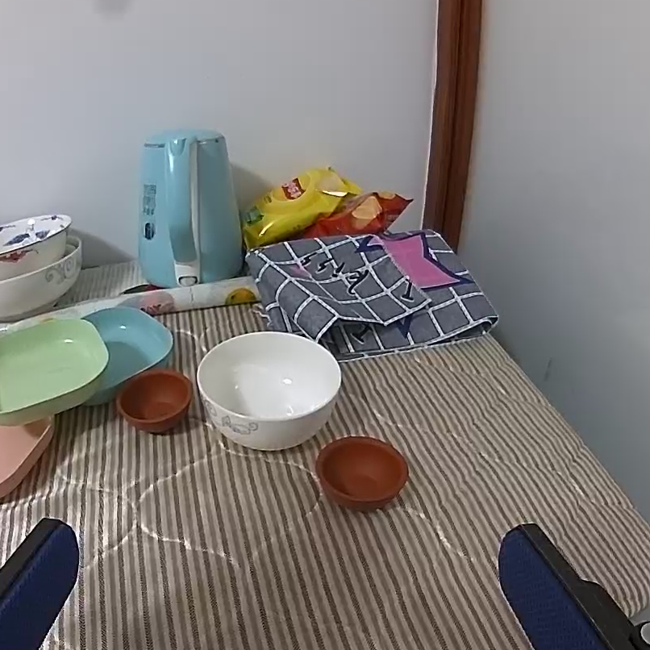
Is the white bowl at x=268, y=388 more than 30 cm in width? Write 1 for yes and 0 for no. 0
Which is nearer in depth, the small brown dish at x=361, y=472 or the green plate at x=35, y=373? The small brown dish.
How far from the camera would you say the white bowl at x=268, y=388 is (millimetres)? 462 mm.
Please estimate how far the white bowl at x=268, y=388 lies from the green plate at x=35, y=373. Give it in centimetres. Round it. 24 cm.
